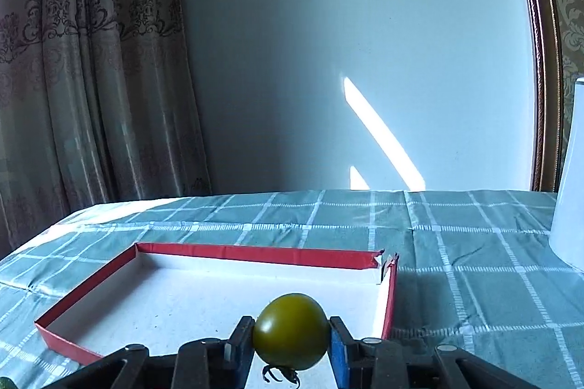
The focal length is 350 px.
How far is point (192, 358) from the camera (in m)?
0.084
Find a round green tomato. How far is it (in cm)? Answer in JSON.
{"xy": [292, 327], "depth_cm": 12.0}
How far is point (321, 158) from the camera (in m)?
1.170
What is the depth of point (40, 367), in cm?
26.1
